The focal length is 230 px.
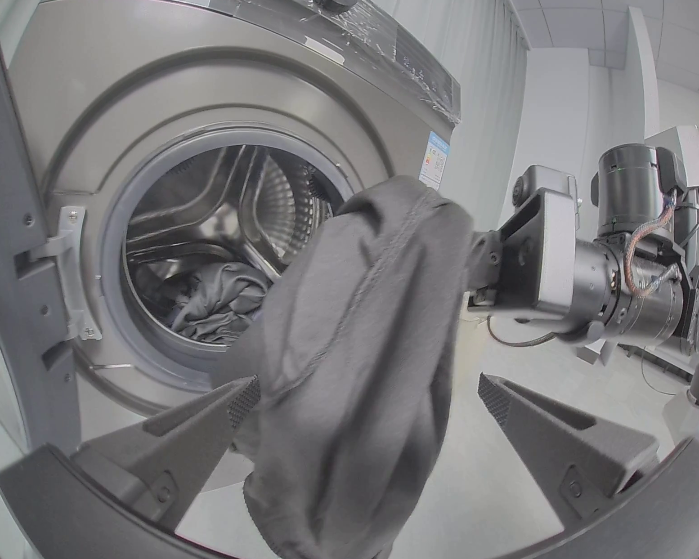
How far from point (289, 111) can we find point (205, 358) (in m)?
0.330

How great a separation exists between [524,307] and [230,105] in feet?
0.858

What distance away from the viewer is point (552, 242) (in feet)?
0.224

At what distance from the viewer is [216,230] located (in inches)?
17.77

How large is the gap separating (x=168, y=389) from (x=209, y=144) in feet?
0.909

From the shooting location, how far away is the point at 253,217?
0.488 metres

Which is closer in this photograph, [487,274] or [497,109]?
[487,274]

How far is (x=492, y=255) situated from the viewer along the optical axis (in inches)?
4.31

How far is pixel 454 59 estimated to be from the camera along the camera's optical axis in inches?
36.48

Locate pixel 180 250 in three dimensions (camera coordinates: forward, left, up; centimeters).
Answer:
(42.1, 34.9, 5.4)

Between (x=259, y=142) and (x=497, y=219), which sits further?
(x=497, y=219)

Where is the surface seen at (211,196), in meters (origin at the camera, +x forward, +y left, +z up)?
(0.414, 0.279, 0.161)

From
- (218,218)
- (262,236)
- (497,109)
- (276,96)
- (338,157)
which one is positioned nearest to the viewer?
(276,96)

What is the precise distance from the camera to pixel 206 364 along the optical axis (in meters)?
0.285

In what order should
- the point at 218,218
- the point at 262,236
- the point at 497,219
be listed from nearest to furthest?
the point at 218,218, the point at 262,236, the point at 497,219

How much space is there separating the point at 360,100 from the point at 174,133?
20.0 cm

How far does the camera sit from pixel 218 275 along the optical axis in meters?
0.367

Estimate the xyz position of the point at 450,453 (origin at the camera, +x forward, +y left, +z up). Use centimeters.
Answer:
(53.9, -27.5, -49.6)

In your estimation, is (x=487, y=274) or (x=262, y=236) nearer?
(x=487, y=274)

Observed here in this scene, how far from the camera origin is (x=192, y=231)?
0.422m

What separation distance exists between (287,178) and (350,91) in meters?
0.340

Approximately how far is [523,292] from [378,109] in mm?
276

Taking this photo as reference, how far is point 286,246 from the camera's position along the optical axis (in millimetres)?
589
